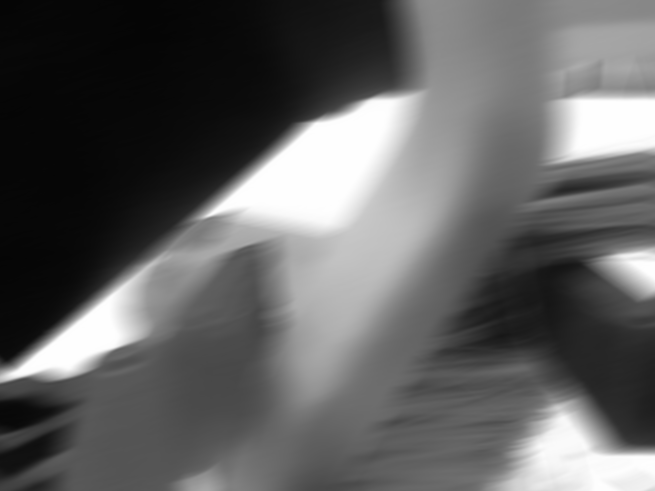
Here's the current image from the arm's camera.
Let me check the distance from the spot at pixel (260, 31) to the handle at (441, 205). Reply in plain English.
The actual distance between the spot at pixel (260, 31) and the handle at (441, 205) is close to 1439mm.
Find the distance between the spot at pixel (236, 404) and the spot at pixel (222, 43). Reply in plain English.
The actual distance between the spot at pixel (236, 404) and the spot at pixel (222, 43) is close to 1363mm.
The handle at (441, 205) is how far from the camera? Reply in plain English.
In camera coordinates, the handle at (441, 205) has a depth of 64mm.
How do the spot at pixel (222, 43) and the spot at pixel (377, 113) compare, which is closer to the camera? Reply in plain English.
For the spot at pixel (222, 43) versus the spot at pixel (377, 113), closer to the camera is the spot at pixel (377, 113).
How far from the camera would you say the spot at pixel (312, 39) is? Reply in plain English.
As far as I can tell, the spot at pixel (312, 39) is 1305mm from the camera.
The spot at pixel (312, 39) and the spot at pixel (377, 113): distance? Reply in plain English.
Straight-line distance, the spot at pixel (312, 39) to the spot at pixel (377, 113): 898mm.
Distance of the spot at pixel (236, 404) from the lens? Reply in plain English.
In camera coordinates, the spot at pixel (236, 404) has a depth of 76mm.
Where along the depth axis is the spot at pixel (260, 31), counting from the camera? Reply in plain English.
The camera sees the spot at pixel (260, 31) at a depth of 1339mm.
